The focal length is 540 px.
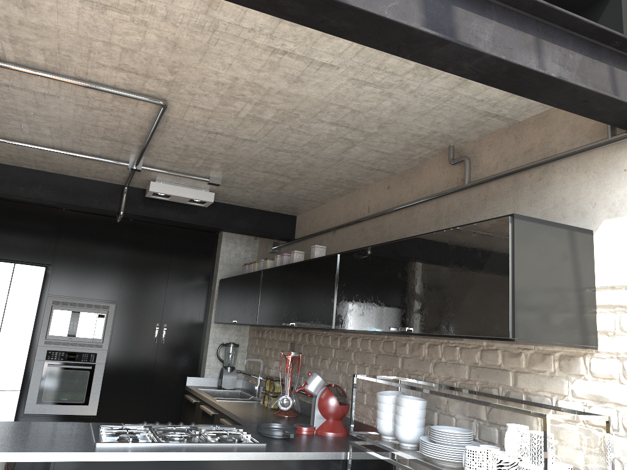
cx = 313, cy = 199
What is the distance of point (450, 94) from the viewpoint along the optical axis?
222cm

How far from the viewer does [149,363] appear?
16.7 ft

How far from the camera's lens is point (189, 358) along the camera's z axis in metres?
5.26

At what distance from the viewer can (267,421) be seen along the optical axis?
3.43m

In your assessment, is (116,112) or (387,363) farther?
(387,363)

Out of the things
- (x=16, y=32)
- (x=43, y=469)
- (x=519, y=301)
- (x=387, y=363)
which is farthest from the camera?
(x=43, y=469)

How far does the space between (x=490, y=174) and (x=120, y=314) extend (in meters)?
3.85

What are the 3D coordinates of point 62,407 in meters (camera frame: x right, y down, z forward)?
(-2.19, 1.82, 4.74)

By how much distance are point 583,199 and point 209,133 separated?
183cm

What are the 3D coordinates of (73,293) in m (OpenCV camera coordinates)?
(-2.19, 0.86, 4.95)

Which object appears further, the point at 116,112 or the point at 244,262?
the point at 244,262

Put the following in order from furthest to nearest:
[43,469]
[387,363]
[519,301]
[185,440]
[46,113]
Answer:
1. [43,469]
2. [387,363]
3. [46,113]
4. [185,440]
5. [519,301]

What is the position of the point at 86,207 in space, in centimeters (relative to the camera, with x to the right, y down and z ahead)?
(-169, 6, 403)

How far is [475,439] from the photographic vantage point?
2.29 m

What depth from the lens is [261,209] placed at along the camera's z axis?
462cm

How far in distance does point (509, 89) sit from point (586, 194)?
64 cm

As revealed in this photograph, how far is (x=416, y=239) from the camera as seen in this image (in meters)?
2.32

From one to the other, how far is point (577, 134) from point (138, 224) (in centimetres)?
423

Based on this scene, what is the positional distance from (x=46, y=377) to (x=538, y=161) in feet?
14.6

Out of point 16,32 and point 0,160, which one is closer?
point 16,32

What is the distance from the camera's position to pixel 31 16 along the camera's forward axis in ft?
6.27

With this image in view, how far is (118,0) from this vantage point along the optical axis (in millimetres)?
1769

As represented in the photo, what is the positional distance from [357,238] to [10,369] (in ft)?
10.7
